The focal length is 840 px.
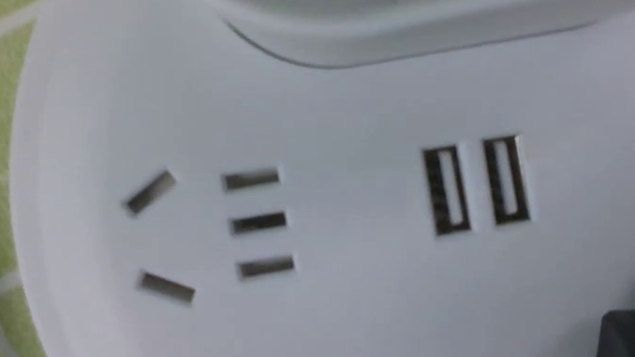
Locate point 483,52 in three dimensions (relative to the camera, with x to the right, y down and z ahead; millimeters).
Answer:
(24, -18, 120)

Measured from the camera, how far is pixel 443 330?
0.123m

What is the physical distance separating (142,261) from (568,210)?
6.2cm

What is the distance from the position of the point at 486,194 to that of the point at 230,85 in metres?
0.040

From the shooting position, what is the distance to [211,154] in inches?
4.73

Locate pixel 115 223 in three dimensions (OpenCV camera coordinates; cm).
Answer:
(-2.9, 0.6, 12.1)

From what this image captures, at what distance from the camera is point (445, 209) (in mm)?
121

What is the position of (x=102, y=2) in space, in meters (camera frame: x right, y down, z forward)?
(-0.030, -0.025, 0.120)

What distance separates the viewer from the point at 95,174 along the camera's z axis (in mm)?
121

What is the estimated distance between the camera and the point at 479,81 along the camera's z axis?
120 millimetres

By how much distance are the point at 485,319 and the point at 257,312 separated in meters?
0.033

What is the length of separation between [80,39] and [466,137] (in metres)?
0.057

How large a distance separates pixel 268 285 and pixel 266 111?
25mm

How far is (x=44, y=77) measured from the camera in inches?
4.82

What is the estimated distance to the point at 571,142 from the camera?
0.121 m

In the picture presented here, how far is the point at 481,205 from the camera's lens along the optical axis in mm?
121

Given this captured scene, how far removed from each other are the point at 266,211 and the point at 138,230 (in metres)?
0.018

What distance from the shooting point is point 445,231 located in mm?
122
